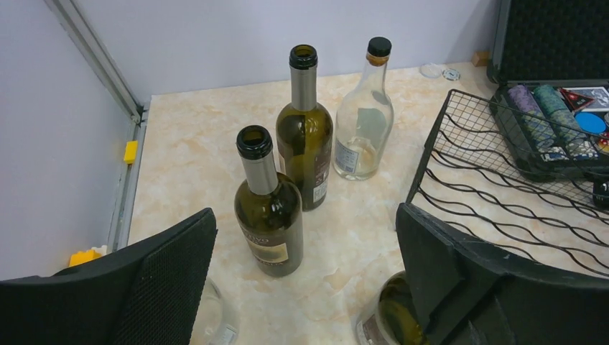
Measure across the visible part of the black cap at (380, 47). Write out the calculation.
Physical size ≈ 2.8 cm
Endpoints: (368, 47), (391, 47)
Apparent size = 391 - 368 = 23 px
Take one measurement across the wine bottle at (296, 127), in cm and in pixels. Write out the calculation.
Physical size ≈ 7.2 cm
Endpoints: (276, 127), (332, 127)
Apparent size = 332 - 276 = 56 px
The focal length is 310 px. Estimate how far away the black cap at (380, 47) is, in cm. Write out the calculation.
Distance = focal length · physical size / apparent size = 310 · 2.8 / 23 = 37.7 cm
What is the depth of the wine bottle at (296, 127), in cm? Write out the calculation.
Distance = focal length · physical size / apparent size = 310 · 7.2 / 56 = 39.9 cm
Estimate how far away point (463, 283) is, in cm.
8.8
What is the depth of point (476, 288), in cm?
8.1
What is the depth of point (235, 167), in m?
0.585
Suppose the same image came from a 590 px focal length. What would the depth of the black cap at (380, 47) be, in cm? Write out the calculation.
Distance = focal length · physical size / apparent size = 590 · 2.8 / 23 = 71.8 cm
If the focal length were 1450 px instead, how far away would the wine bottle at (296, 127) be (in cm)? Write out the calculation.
Distance = focal length · physical size / apparent size = 1450 · 7.2 / 56 = 186.4 cm
